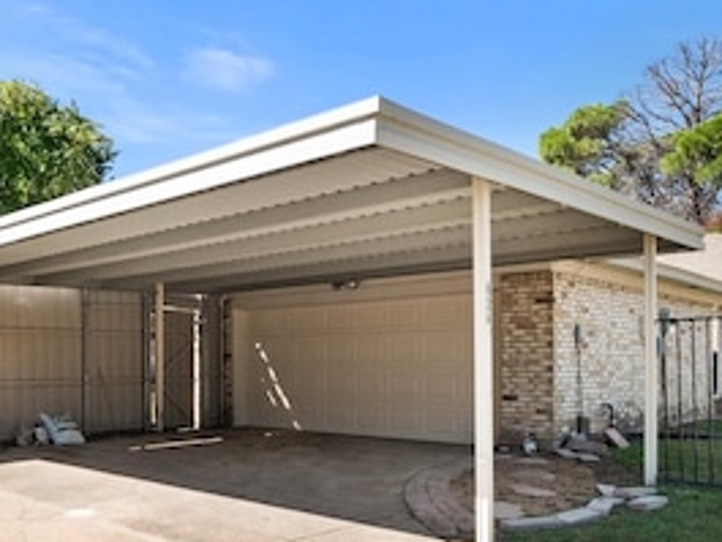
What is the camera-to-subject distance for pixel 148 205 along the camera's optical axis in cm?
623

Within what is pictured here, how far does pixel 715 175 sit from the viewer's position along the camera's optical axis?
31.7 meters

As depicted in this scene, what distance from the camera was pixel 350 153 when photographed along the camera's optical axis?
5.07 m

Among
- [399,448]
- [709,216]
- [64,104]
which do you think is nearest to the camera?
[399,448]

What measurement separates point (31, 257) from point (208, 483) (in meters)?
3.86

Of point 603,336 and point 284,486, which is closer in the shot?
point 284,486

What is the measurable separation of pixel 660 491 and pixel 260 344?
27.5 ft

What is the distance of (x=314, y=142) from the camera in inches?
194

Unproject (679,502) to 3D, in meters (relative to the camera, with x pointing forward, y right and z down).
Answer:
(7.99, 2.91, 2.25)

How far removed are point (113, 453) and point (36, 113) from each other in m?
9.96

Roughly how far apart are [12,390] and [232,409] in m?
5.01

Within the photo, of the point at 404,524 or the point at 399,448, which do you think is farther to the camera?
the point at 399,448

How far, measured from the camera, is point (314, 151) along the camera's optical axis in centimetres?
494

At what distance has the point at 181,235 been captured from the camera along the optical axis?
8.49m

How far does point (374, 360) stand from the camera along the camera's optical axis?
13.6m

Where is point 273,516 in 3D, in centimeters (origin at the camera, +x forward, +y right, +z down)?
(692, -81, 229)

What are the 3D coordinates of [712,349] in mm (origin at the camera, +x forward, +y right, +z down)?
(18792, 7251, 1860)

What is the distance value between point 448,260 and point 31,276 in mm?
6322

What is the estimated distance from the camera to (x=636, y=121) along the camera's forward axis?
1367 inches

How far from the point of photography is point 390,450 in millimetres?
11610

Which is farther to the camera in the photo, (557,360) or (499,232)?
(557,360)

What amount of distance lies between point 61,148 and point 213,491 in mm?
12811

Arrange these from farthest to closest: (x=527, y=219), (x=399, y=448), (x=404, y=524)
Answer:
(x=399, y=448) > (x=527, y=219) > (x=404, y=524)
